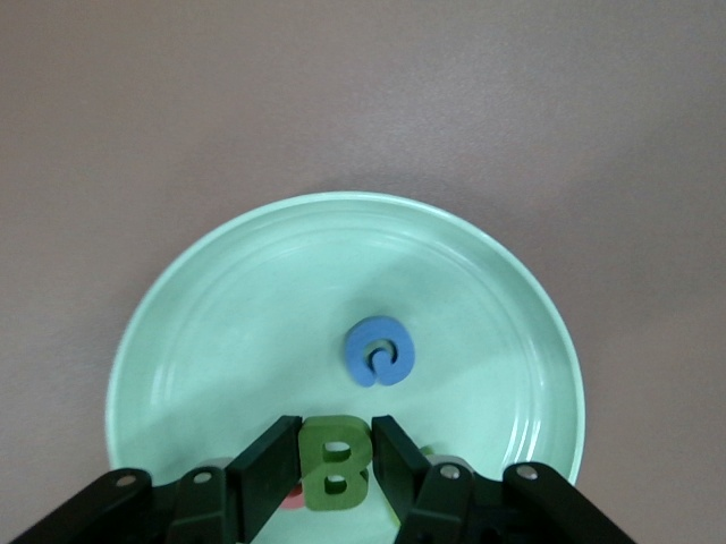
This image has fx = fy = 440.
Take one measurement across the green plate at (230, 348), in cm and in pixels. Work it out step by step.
Actual span ≈ 17.9 cm
Edge pixels: (122, 338), (568, 336)
Apparent span = √((568 - 122)² + (338 - 336)²) = 446 px
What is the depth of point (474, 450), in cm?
20.7
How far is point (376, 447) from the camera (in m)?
0.15
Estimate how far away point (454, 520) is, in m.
0.09
